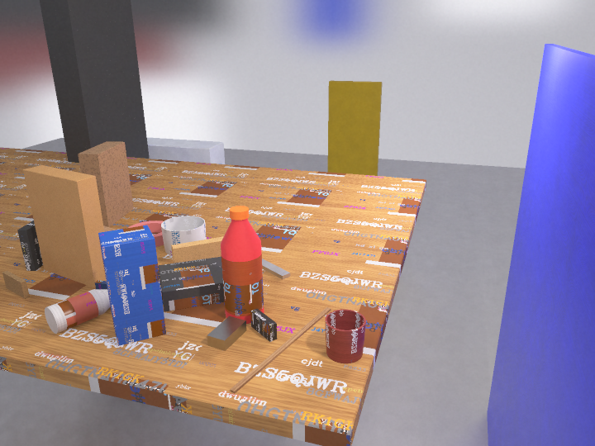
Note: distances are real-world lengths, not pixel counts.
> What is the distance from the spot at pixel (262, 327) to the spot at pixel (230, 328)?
Approx. 2 in.
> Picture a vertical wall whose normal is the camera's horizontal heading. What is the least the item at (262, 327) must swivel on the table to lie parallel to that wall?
Approx. 53°.
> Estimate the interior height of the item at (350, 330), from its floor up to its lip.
Approx. 2 in.
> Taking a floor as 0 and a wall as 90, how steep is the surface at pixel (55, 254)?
Approx. 90°.
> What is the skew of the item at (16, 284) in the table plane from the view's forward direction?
Approx. 53°.
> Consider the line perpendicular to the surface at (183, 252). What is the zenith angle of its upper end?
Approx. 90°.
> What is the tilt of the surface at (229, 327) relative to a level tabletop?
Approx. 0°.
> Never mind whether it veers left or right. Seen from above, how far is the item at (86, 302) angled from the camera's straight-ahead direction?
Approx. 43°.
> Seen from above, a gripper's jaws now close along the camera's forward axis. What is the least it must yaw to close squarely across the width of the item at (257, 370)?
Approx. 56°.
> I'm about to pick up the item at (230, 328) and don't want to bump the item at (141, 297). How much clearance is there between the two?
Approx. 3 in.
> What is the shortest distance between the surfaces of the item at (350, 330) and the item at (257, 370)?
Approx. 2 in.
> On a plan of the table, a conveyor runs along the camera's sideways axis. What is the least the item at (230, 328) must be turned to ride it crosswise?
Approx. 27°.
